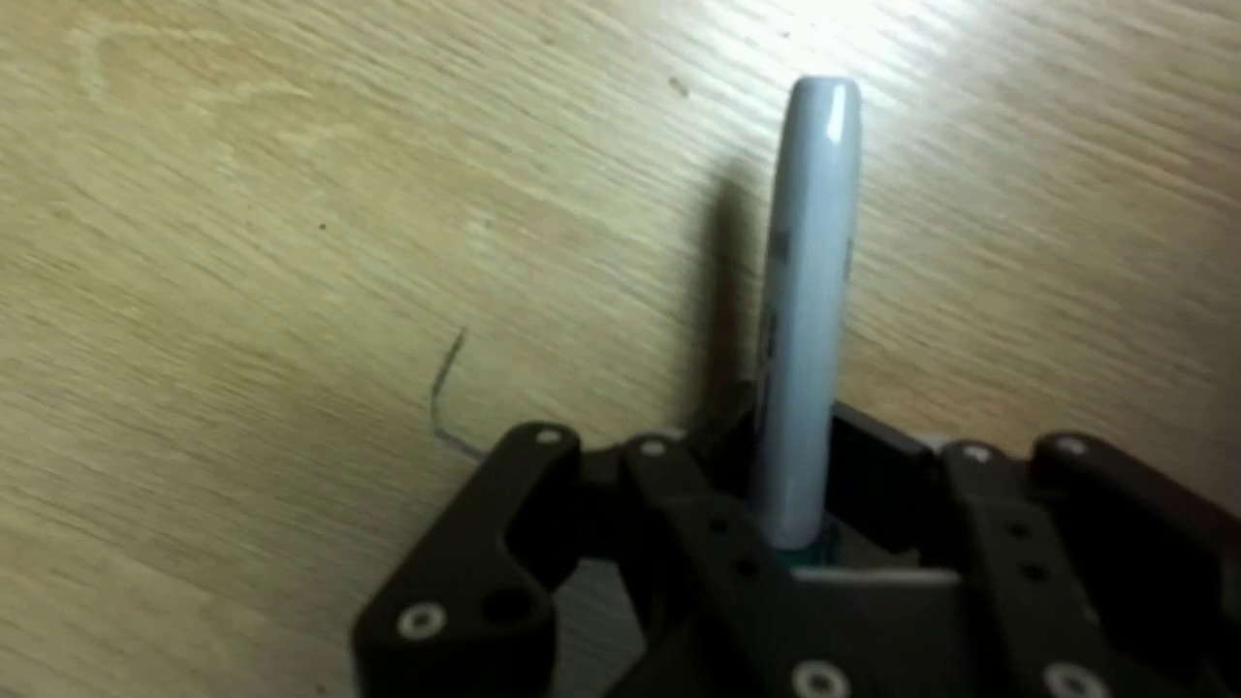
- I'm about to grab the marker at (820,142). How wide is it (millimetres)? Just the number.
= 14
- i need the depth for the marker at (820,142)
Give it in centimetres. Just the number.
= 13
